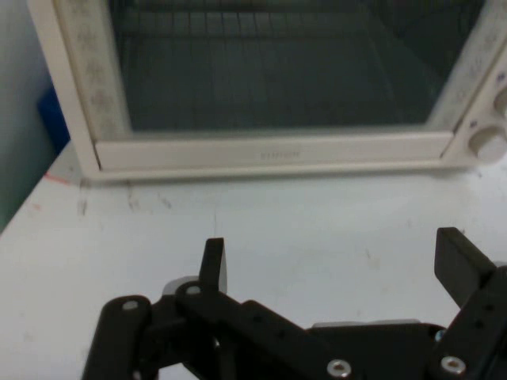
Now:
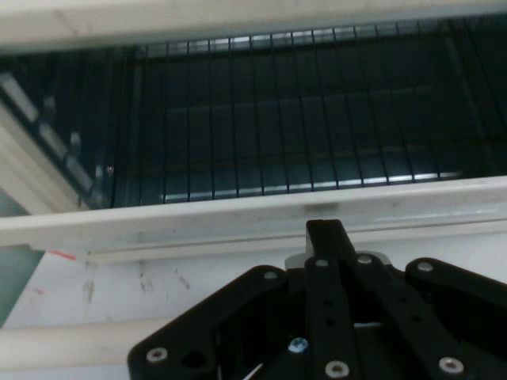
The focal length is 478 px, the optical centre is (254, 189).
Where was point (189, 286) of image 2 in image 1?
[171, 206]
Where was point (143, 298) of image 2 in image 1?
[131, 212]
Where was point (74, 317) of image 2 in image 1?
[70, 224]
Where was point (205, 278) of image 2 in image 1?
[183, 199]
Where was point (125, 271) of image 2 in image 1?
[114, 192]
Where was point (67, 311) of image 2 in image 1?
[63, 219]
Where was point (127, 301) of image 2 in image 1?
[116, 213]
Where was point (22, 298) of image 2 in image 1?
[20, 211]
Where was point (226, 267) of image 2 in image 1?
[200, 192]
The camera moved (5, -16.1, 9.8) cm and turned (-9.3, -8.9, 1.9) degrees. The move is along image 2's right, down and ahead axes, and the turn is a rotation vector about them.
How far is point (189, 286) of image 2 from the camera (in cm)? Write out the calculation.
Same point in image 1: (171, 206)
Lens distortion: small
Without the rotation = (171, 206) rotated by (9.3, 8.9, -1.9) degrees = (245, 130)
Shift in y = 130 - 286 = -156 px
Pixels from centre = 130 - 189 = -59 px
Depth = (focal length × move down - pixels from centre × move ahead) / shift = (478 × (-16.1) - (-59) × 9.8) / (-156) = (-7695.8 - (-578.2)) / (-156) = -7117.6 / (-156) = 45.6 cm
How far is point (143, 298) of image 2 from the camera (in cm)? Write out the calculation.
Same point in image 1: (131, 212)
Lens distortion: small
Without the rotation = (131, 212) rotated by (9.3, 8.9, -1.9) degrees = (207, 137)
Shift in y = 137 - 298 = -161 px
Pixels from centre = 137 - 189 = -52 px
Depth = (focal length × move down - pixels from centre × move ahead) / shift = (478 × (-16.1) - (-52) × 9.8) / (-161) = (-7695.8 - (-509.6)) / (-161) = -7186.2 / (-161) = 44.6 cm
